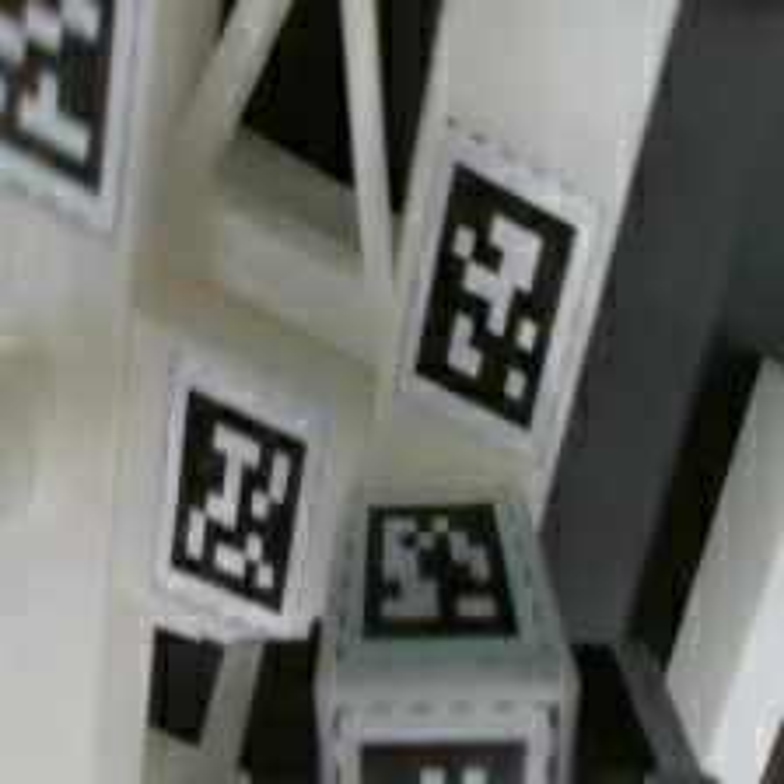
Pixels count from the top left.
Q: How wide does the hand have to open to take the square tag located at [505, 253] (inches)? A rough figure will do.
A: 1 in
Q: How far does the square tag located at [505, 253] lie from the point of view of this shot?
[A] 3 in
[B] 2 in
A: [A]
